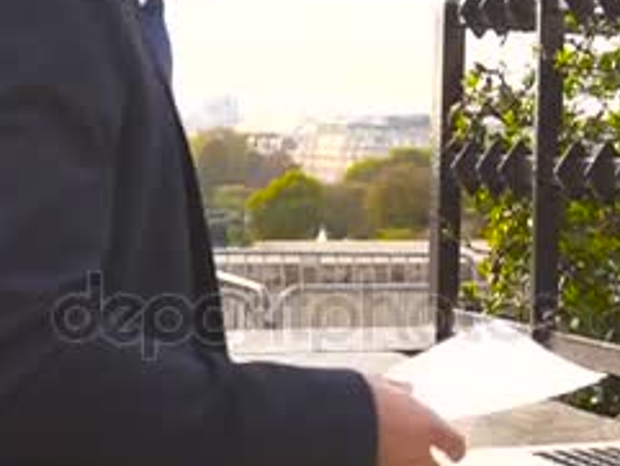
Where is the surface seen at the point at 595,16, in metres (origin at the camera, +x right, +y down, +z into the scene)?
(0.56, -0.43, 3.39)

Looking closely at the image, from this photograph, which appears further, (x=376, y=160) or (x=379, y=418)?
(x=376, y=160)

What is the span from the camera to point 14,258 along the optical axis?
1196 mm

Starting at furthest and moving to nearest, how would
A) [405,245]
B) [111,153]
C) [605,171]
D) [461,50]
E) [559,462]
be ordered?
[405,245] > [461,50] > [605,171] > [559,462] > [111,153]

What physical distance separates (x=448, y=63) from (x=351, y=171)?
14.9 feet

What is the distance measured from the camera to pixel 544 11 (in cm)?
345

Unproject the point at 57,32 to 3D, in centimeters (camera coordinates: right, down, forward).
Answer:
(-18, -14, 124)

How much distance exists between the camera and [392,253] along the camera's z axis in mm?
11042

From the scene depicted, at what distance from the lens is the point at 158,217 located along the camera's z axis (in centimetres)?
135

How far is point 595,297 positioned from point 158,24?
7.03ft

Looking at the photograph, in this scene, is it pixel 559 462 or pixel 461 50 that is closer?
pixel 559 462

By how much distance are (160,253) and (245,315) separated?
5831mm

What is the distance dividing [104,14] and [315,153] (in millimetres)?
8382

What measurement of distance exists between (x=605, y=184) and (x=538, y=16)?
468mm

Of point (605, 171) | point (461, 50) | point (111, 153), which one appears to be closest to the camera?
point (111, 153)

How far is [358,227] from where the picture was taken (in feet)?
30.6

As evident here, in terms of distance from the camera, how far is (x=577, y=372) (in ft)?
6.19

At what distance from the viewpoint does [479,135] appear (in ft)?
12.5

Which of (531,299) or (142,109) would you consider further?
(531,299)

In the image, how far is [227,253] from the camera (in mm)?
11799

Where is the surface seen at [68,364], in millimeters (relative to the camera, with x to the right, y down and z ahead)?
(-171, 93, 1223)

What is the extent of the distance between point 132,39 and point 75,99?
0.10 metres

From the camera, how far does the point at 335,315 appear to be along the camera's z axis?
781 cm
